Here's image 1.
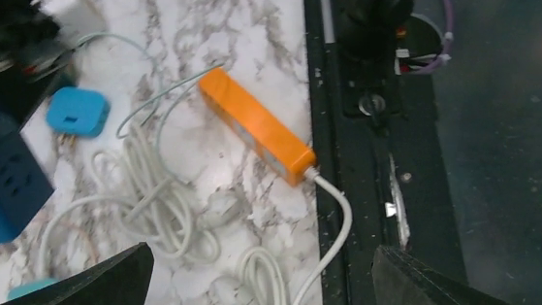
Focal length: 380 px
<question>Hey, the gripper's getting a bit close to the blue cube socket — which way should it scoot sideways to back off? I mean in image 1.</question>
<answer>Right</answer>
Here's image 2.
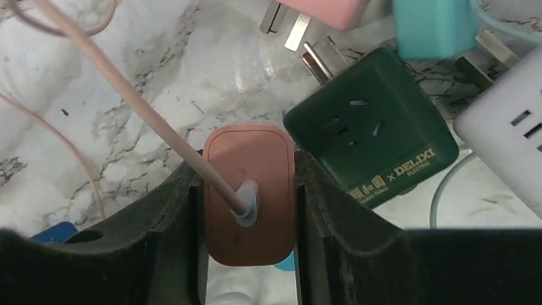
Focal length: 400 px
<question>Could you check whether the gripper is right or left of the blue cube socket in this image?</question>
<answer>Left</answer>
